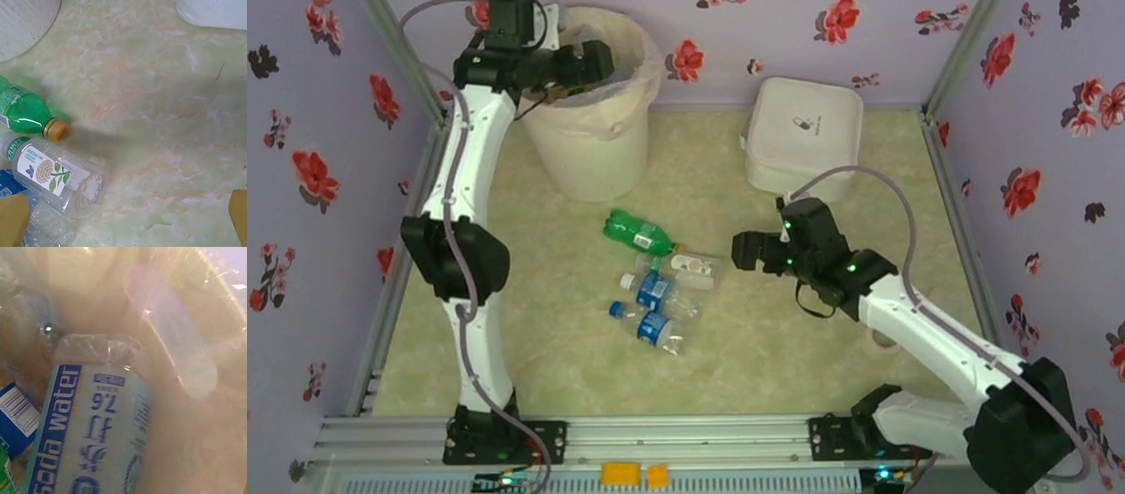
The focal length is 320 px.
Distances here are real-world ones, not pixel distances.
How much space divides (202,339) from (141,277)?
51 millimetres

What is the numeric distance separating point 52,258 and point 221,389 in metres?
0.134

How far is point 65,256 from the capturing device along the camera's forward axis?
205 millimetres

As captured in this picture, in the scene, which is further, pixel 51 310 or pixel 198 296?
pixel 51 310

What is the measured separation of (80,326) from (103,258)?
6.0 centimetres

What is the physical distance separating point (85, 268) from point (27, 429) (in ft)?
0.369

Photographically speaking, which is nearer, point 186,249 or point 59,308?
point 186,249

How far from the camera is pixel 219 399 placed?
6.85 inches

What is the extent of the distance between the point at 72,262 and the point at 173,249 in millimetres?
68

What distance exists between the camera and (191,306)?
0.590 ft

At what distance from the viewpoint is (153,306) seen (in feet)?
0.643

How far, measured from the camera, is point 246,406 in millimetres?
162

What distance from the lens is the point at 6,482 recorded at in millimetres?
175

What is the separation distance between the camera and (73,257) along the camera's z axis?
204 mm

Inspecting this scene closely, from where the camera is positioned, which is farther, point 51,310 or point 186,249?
point 51,310

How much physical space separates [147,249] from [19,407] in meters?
0.128

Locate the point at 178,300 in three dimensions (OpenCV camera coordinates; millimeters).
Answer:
(30, -39, 184)

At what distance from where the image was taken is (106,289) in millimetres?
211

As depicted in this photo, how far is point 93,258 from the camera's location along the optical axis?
0.656ft

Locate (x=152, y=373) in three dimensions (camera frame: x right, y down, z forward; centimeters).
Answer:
(1.7, 0.2, 20.4)

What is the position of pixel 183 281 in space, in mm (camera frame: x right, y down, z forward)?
(32, -48, 178)
